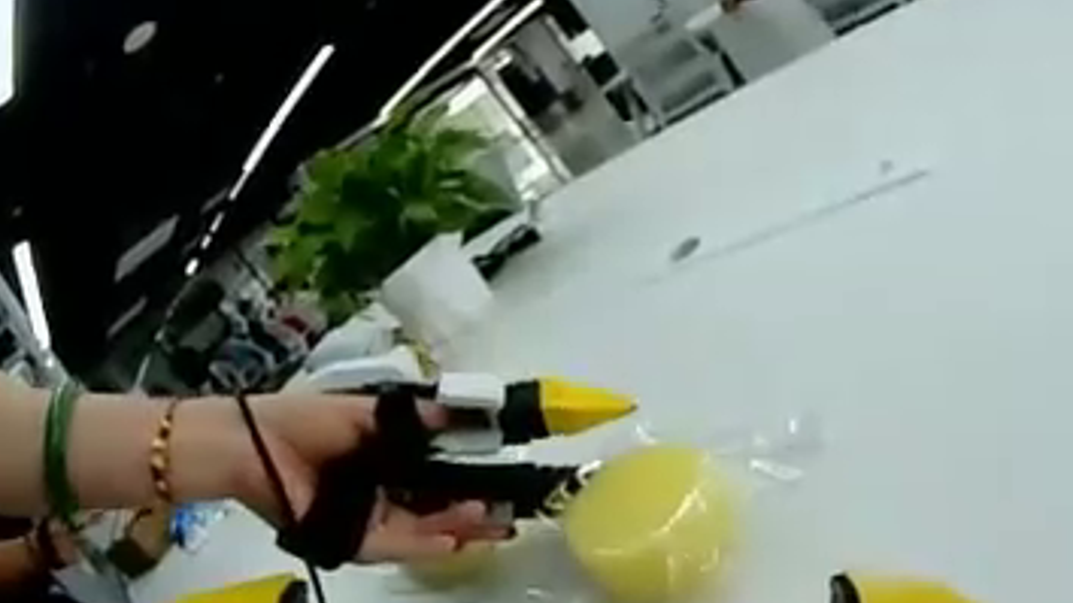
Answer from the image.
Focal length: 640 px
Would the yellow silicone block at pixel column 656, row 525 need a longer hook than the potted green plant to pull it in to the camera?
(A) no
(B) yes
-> (A)
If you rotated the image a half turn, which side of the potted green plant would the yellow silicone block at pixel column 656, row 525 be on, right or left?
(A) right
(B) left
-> (B)
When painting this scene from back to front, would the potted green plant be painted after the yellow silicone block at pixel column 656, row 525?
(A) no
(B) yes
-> (A)
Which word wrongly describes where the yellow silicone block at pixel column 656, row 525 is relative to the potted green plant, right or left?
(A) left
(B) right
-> (A)
